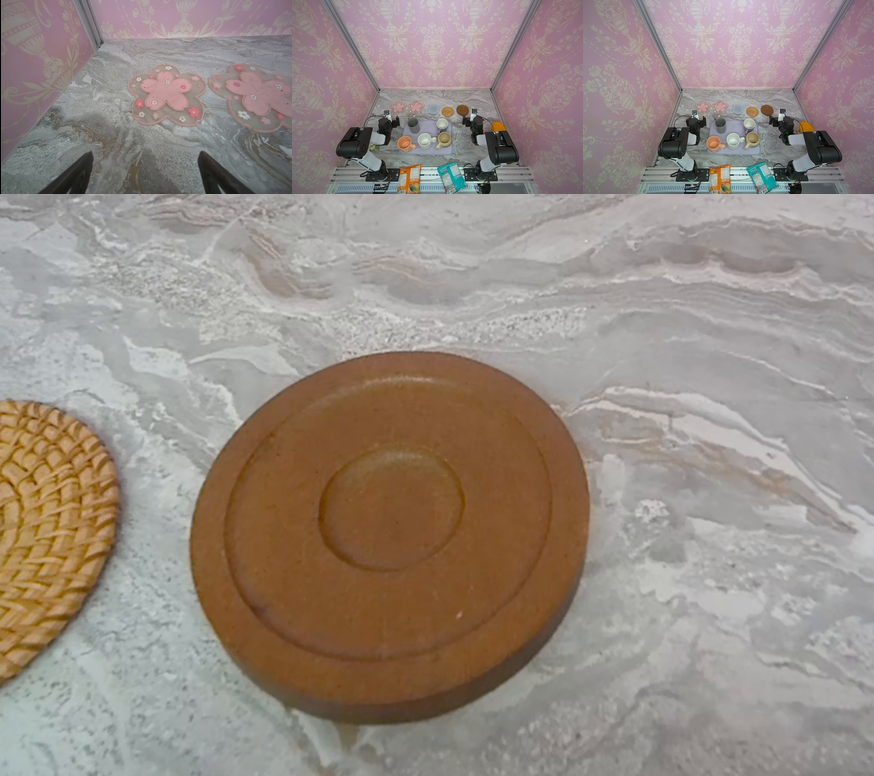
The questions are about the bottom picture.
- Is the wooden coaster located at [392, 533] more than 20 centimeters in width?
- no
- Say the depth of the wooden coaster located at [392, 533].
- about 209 millimeters
